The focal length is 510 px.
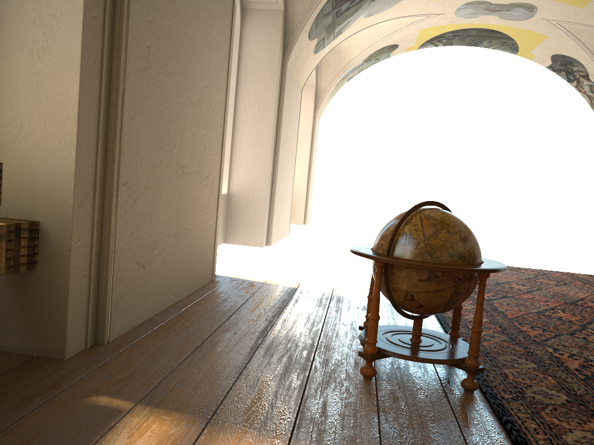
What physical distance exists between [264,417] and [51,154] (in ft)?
7.91

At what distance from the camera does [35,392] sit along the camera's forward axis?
3.28 metres

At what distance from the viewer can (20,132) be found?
12.4 feet

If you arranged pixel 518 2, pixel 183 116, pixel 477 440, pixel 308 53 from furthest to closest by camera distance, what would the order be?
pixel 518 2 → pixel 308 53 → pixel 183 116 → pixel 477 440

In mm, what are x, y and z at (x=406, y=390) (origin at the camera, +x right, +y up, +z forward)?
(829, -1195, 3898)

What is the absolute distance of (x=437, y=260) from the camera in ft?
12.8

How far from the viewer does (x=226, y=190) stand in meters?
11.6

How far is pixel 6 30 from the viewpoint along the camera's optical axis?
3731mm

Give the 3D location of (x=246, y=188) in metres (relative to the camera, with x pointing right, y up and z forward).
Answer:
(-1.15, 1.01, 11.60)

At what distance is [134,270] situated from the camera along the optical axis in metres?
4.73

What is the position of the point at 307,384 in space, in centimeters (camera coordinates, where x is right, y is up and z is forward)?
(8, -113, 383)

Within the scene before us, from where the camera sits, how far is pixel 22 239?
3649 millimetres

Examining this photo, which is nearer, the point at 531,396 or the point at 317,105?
the point at 531,396

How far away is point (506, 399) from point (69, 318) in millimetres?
3324

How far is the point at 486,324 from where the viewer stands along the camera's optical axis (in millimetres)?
6127

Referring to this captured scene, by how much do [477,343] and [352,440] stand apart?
1.42 m

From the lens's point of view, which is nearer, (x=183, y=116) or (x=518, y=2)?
(x=183, y=116)

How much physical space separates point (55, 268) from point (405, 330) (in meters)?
2.99

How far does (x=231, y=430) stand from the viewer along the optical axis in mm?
3017

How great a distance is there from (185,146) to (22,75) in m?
2.14

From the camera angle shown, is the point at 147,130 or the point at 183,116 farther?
the point at 183,116

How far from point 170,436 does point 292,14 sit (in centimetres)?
1036

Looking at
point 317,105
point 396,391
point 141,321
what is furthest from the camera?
point 317,105
